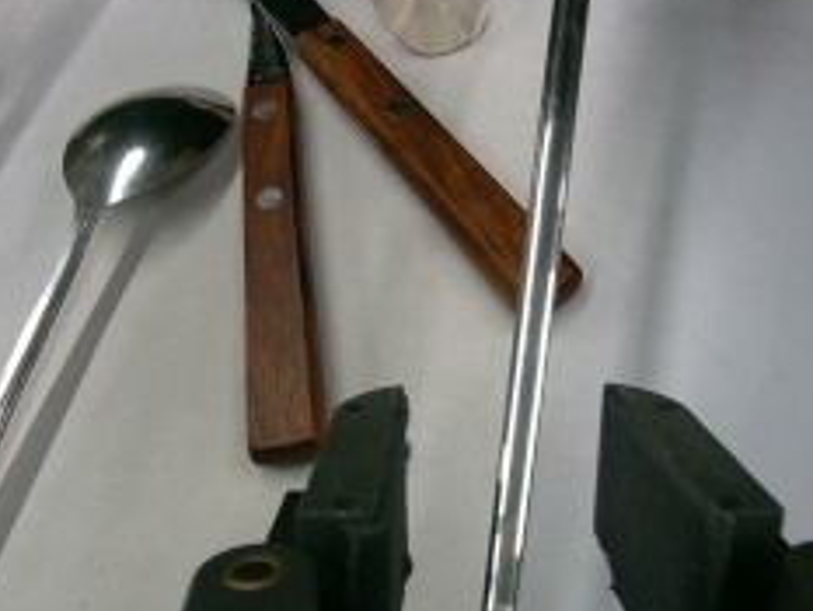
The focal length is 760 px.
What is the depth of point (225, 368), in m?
0.168
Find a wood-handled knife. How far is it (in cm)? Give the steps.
Pixel: (476, 211)
Opposite edges: (375, 140), (420, 102)
Span in pixels = sqrt((420 - 375)**2 + (140 - 102)**2) = 59 px
True span ~ 1.4 cm
Distance = focal length * true span / span in pixels = 760 * 1.4 / 59 = 18.0 cm
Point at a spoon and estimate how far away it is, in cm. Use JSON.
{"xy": [141, 144], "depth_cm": 18.3}
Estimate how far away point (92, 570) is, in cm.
15.4
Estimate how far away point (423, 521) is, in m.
0.151
